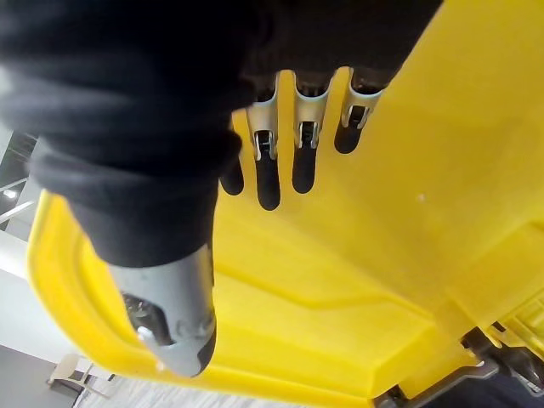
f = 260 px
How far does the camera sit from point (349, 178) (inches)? 6.8 in
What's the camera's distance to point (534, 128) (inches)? 6.7 in
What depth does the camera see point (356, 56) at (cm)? 6.3 cm
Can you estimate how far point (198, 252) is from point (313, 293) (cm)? 16.9 cm
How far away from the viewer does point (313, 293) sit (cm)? 21.2 cm
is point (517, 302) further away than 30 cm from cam no
